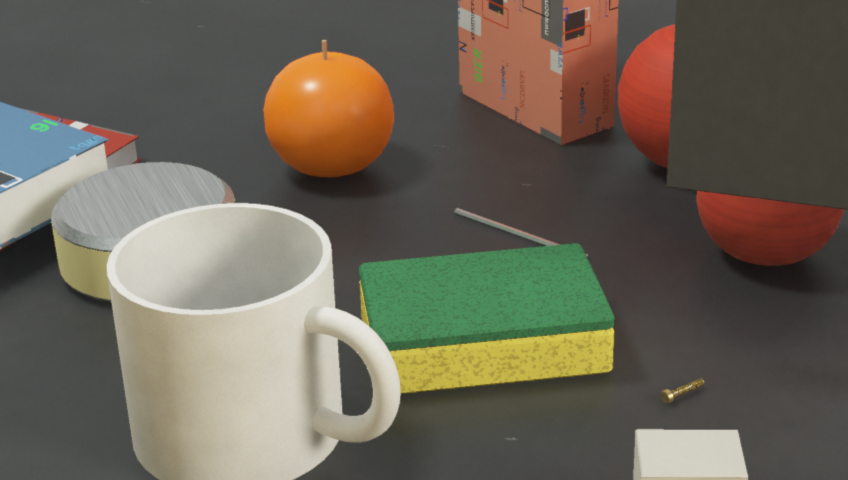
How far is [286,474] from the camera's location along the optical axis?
591mm

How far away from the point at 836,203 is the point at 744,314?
0.101 m

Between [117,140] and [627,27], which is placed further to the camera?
[627,27]

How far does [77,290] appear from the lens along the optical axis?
714 millimetres

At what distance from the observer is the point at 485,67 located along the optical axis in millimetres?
878

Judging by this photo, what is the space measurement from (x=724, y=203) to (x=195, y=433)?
0.267 metres

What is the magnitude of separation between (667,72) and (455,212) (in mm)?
126

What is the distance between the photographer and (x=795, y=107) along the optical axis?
0.586 m

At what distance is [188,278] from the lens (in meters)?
0.629

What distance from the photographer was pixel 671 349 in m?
0.665

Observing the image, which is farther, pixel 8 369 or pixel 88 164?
pixel 88 164

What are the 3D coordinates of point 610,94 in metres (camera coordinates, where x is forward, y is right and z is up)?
(0.848, 0.102, 0.080)

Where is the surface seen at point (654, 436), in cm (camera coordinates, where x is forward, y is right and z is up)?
(54.4, 8.1, -6.9)

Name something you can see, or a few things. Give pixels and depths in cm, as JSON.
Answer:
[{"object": "mug", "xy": [238, 360], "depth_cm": 55.9}]

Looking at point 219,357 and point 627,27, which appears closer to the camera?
point 219,357

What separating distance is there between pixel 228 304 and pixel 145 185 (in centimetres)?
12.1

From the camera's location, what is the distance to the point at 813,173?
1.957 ft

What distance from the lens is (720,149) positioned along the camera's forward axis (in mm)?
605
